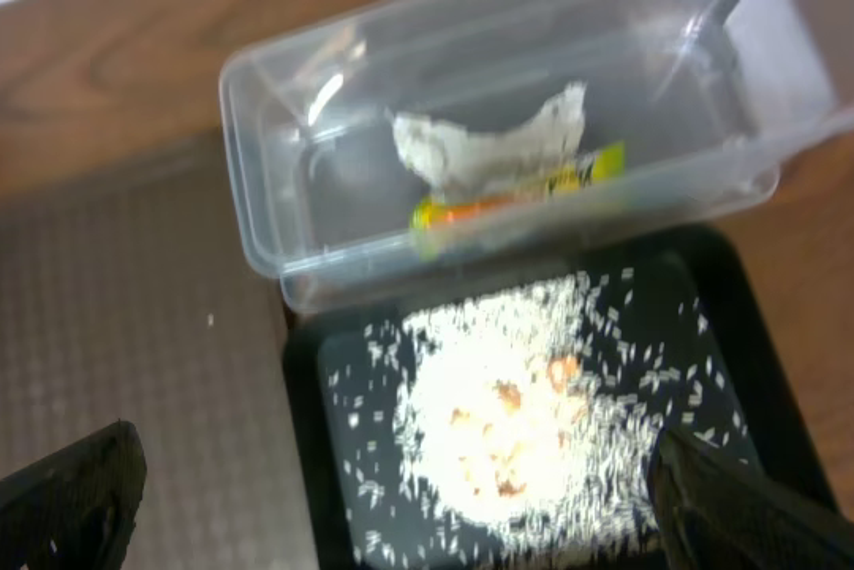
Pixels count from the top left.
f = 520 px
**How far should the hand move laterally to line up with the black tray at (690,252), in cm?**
right by 18.5

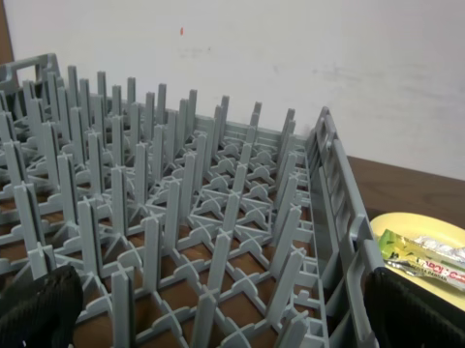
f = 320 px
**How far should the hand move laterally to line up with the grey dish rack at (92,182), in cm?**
left by 14.9

